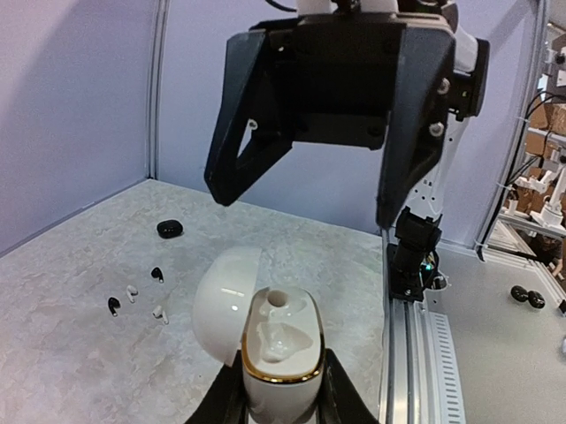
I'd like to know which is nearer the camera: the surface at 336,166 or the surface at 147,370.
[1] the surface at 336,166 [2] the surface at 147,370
2
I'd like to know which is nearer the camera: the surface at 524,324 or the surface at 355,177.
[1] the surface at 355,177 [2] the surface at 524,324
2
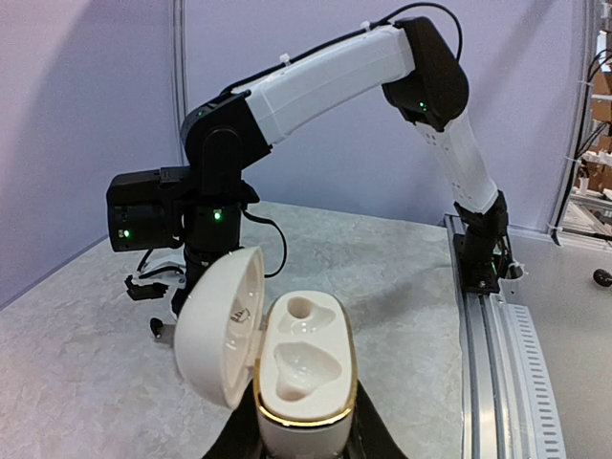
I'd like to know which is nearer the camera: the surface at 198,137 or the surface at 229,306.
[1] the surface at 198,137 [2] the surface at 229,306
2
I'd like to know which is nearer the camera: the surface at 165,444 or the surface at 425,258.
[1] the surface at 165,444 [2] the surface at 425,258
1
